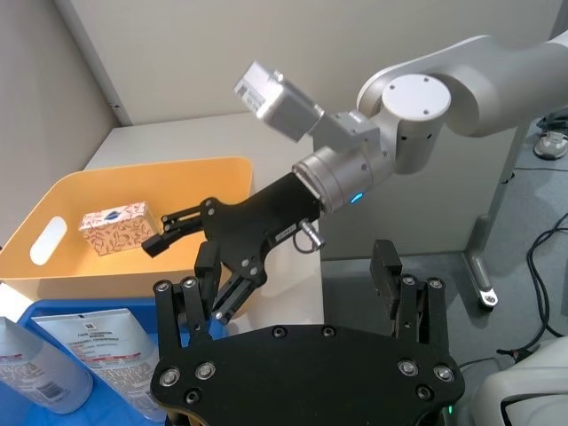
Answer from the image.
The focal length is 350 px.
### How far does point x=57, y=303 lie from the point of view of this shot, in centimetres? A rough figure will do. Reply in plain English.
Point x=57, y=303 has a depth from the camera of 39 centimetres.

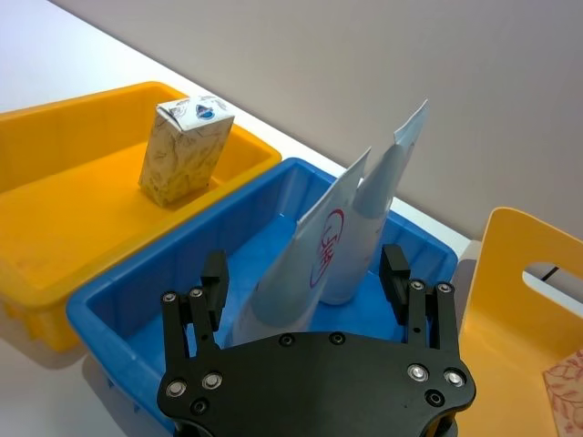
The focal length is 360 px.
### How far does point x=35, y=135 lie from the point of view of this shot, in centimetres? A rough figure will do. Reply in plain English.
Point x=35, y=135 has a depth from the camera of 28 centimetres.

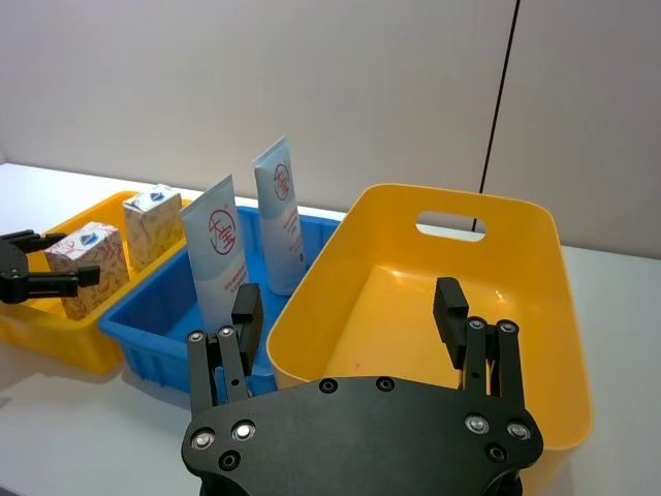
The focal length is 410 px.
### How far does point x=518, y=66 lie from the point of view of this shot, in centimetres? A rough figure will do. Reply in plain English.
Point x=518, y=66 has a depth from the camera of 51 centimetres.

